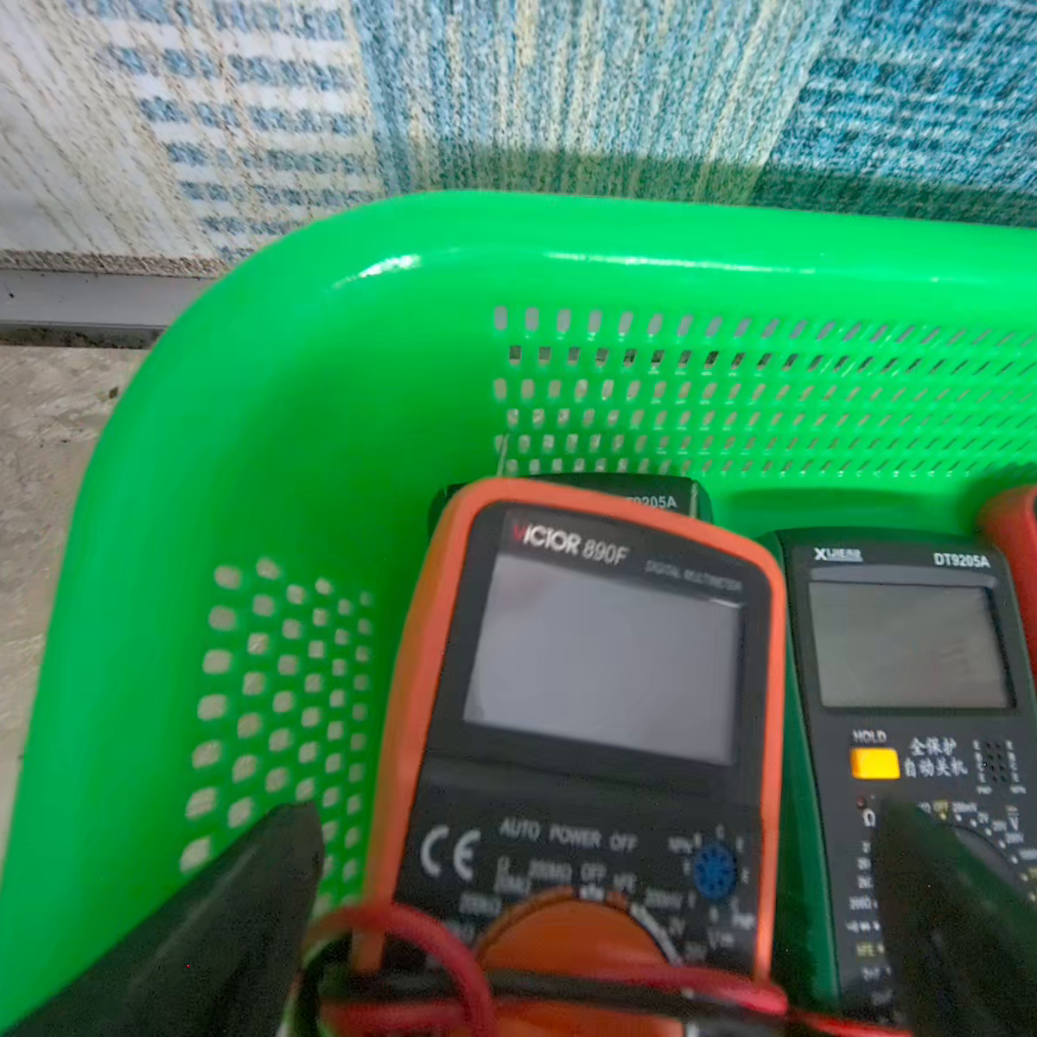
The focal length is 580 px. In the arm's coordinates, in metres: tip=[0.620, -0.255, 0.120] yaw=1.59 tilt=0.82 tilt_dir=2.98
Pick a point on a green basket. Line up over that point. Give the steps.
Green basket: at (604, 252)
Where the gripper would land: (598, 827)
Offset right in the image ≈ -0.001 m
Offset up in the image ≈ 0.102 m
Image right, in the arm's axes = (cos(yaw), sin(yaw)) = (cos(1.59), sin(1.59)) = (-0.019, 1.000)
Image up, in the arm's axes = (-sin(yaw), cos(yaw)) = (-1.000, -0.019)
Move = offset right · image right + offset up · image up = -0.001 · (-0.019, 1.000) + 0.102 · (-1.000, -0.019) = (-0.102, -0.003) m
Target = tip + move = (0.620, -0.255) + (-0.102, -0.003) = (0.518, -0.258) m
Length of the move = √((-0.102)² + (-0.003)²) = 0.102 m
Lined up before the move (within 0.02 m)? 0.102 ≥ 0.02, so no
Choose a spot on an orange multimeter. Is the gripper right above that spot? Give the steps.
Orange multimeter: at (587, 700)
Where the gripper would land: (598, 827)
Offset right in the image ≈ -0.002 m
Offset up in the image ≈ 0.020 m
Image right, in the arm's axes = (cos(yaw), sin(yaw)) = (cos(1.59), sin(1.59)) = (-0.019, 1.000)
Image up, in the arm's axes = (-sin(yaw), cos(yaw)) = (-1.000, -0.019)
Move = offset right · image right + offset up · image up = -0.002 · (-0.019, 1.000) + 0.020 · (-1.000, -0.019) = (-0.020, -0.002) m
Target = tip + move = (0.620, -0.255) + (-0.020, -0.002) = (0.600, -0.257) m
Length of the move = √((-0.020)² + (-0.002)²) = 0.02010 m
Lined up (within 0.02 m)? 0.02010 ≥ 0.02, so no
